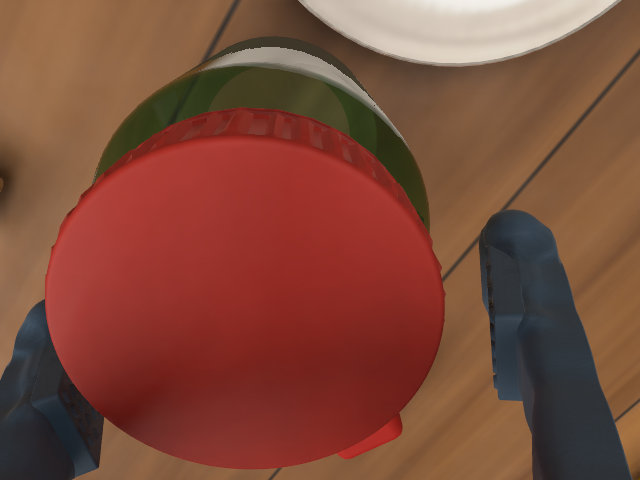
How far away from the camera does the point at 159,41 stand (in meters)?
0.187

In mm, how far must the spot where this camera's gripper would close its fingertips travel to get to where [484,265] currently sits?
51

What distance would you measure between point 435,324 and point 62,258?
0.062 m

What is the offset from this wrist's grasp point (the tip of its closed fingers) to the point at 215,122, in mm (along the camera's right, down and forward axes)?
(-8, -35, -54)

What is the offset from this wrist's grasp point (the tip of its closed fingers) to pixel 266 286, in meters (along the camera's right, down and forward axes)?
(0.000, -0.008, -0.053)

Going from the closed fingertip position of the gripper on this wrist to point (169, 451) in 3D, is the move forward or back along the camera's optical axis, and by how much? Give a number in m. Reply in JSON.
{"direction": "back", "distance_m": 0.038}

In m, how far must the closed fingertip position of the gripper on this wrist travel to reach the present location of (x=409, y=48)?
0.100

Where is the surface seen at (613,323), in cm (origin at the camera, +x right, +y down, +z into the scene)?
(14.7, 4.2, 25.1)

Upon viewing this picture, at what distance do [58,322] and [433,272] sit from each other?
0.206 feet

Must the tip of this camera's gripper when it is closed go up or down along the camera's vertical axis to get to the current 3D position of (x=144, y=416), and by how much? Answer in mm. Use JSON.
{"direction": "down", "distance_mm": 17}

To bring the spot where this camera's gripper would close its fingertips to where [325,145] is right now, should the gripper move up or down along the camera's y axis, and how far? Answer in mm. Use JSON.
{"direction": "up", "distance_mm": 30}

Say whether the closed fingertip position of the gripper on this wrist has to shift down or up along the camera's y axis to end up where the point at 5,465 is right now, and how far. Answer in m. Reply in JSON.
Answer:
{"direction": "down", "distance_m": 0.023}

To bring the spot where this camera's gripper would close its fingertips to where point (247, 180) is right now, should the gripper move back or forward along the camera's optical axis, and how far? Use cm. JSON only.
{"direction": "back", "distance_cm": 6.1}

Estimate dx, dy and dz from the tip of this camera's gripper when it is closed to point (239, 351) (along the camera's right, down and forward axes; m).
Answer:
(-0.005, 0.004, -0.047)

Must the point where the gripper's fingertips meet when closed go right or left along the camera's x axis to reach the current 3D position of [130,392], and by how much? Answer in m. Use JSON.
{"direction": "left", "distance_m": 0.026}

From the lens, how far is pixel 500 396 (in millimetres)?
102

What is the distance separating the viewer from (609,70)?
19.8 centimetres

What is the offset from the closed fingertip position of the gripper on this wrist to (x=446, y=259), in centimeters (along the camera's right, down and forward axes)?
(6.7, -0.7, 9.7)

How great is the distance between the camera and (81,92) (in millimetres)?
193

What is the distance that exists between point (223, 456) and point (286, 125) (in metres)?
0.064
